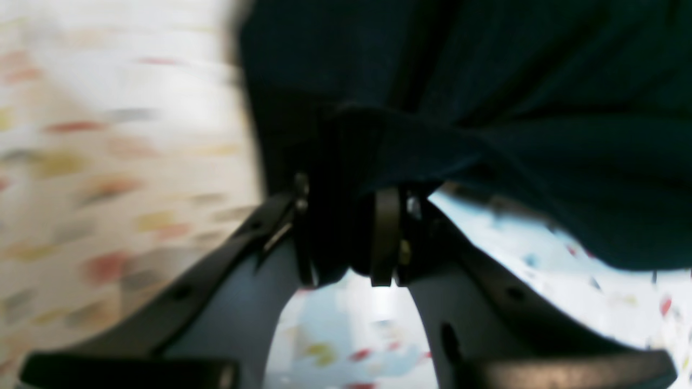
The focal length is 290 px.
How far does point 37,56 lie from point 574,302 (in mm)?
304

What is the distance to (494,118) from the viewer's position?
15.8cm

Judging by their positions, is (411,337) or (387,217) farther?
(411,337)

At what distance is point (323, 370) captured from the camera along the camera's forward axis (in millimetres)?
146

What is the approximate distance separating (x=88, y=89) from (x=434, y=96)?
162mm

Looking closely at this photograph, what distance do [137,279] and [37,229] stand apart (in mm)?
49

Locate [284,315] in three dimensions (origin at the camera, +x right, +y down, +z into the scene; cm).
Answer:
(-3.3, 5.8, 14.5)

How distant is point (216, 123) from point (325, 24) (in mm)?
70

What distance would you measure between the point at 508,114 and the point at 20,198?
0.789 ft

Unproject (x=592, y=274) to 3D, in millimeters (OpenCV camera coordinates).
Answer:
(144, 46, 173)

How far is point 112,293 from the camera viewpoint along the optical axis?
13.5 centimetres

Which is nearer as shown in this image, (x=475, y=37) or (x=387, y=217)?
(x=387, y=217)

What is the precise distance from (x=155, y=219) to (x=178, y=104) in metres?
0.06

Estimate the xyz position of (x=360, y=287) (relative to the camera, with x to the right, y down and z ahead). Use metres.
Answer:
(0.005, 0.045, 0.148)

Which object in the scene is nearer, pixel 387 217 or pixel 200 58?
pixel 387 217

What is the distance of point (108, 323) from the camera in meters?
0.14

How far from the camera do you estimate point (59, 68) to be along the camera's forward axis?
5.12 inches

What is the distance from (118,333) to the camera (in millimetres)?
51

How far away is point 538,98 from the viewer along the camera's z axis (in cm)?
15.7

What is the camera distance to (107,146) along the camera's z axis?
133mm

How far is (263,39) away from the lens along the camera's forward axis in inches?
5.43
